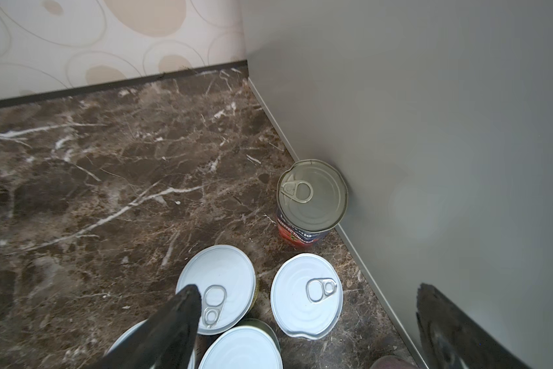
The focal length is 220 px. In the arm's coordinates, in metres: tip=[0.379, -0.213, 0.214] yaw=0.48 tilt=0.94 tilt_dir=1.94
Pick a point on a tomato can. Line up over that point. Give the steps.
Tomato can: pixel (312, 196)
Where the gripper would land: (286, 295)
Error right in the image: about 0.021 m
Error up in the image: about 0.084 m
Image right, in the arm's axes = (cos(yaw), sin(yaw)) = (cos(0.48), sin(0.48)) = (0.887, 0.462)
Image up, in the arm's axes = (-sin(yaw), cos(yaw)) = (-0.462, 0.887)
Move = error right * image right + error up * image up = 0.021 * (0.887, 0.462) + 0.084 * (-0.462, 0.887) = (-0.020, 0.084) m
Goal = tip + move = (0.379, -0.213) + (-0.020, 0.084) = (0.359, -0.129) m
Distance to move = sqrt((-0.020)^2 + 0.084^2) = 0.086 m
Lined up before the move (within 0.02 m)? 0.086 >= 0.02, so no
